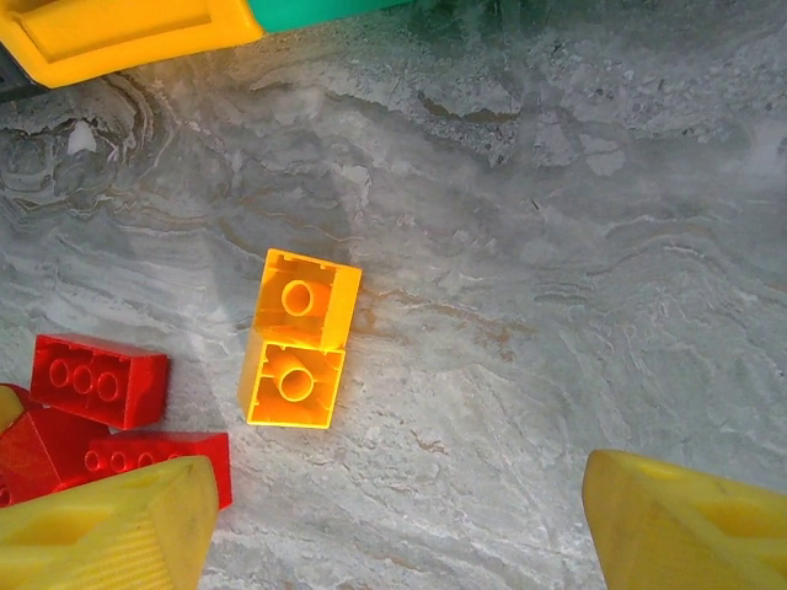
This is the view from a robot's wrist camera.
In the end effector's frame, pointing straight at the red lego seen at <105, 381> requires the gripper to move down.
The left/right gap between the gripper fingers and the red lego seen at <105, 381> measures 13.0 centimetres to the left.
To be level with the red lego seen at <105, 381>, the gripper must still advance 10.7 centimetres.
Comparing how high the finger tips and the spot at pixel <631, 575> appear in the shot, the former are higher.
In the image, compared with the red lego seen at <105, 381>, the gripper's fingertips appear lower.
